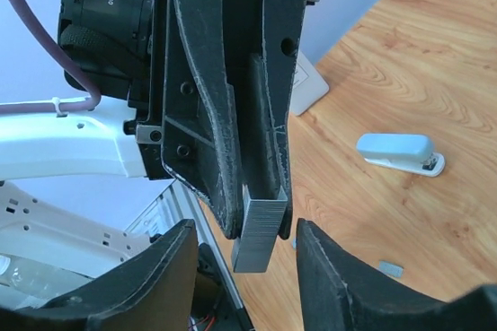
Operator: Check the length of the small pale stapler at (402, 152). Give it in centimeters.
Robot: 10.4 centimeters.
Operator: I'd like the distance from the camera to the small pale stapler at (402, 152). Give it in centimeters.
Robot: 44.5 centimeters.
